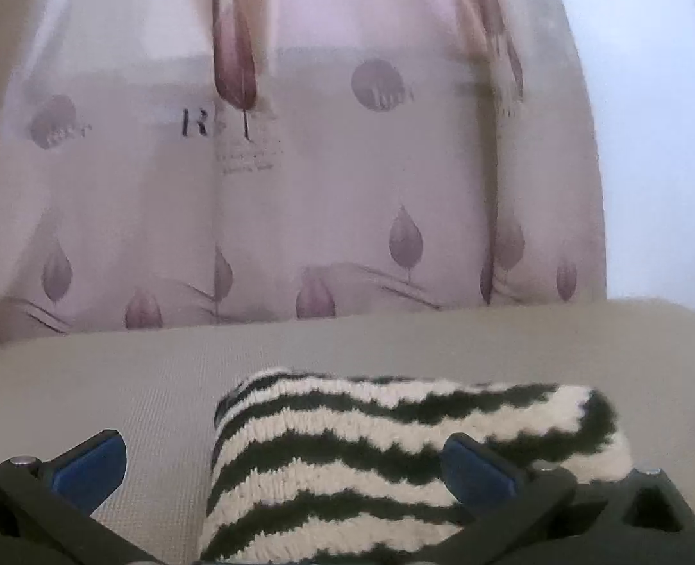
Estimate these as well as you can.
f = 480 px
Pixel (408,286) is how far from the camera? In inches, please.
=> ~27.9 inches.
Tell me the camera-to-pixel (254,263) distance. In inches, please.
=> ~25.5 inches.
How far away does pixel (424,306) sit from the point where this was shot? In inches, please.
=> ~28.3 inches.
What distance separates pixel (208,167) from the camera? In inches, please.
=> ~23.9 inches.
